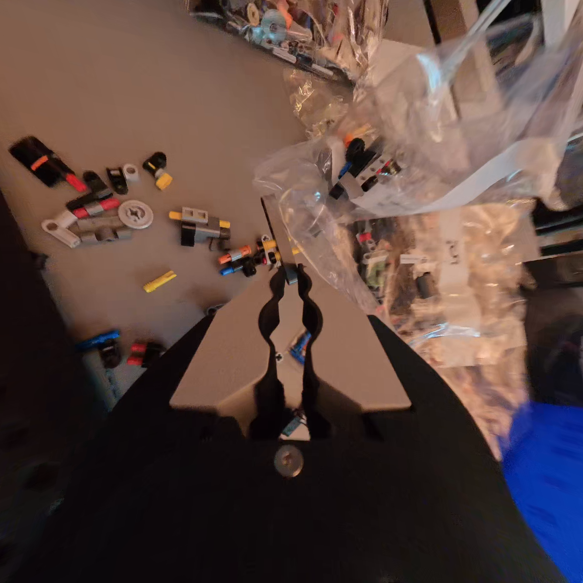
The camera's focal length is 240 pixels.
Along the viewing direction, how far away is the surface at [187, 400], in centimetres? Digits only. 6.4
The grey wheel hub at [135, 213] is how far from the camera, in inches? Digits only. 6.2
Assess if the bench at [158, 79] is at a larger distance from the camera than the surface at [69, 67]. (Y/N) Y
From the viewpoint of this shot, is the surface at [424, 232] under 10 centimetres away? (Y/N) N
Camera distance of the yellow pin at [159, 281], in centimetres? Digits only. 15.8
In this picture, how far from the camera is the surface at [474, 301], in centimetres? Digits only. 25.6
